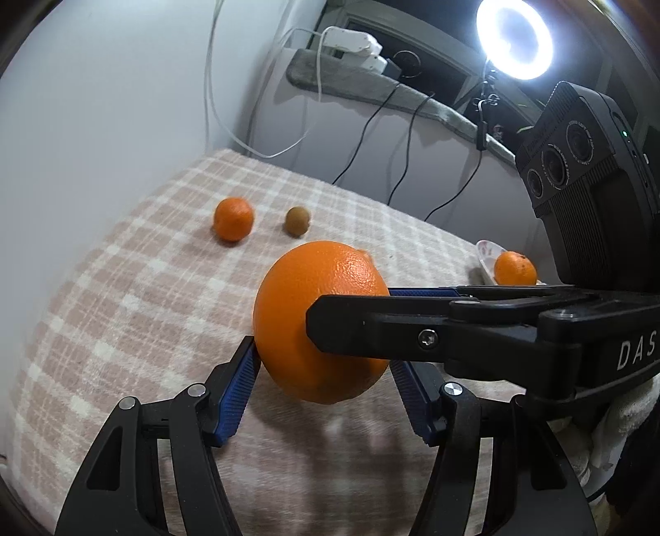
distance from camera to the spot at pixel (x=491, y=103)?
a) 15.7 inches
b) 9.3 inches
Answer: a)
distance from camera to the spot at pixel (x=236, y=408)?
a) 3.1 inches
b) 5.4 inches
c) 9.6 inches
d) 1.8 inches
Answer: a)
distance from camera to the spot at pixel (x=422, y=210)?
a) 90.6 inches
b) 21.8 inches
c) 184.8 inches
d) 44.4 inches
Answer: b)
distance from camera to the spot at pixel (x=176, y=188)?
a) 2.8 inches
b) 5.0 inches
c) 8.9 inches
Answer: c)
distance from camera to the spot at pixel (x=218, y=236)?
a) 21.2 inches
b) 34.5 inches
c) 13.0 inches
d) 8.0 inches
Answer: d)
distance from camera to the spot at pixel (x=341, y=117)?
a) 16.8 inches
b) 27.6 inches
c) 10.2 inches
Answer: a)
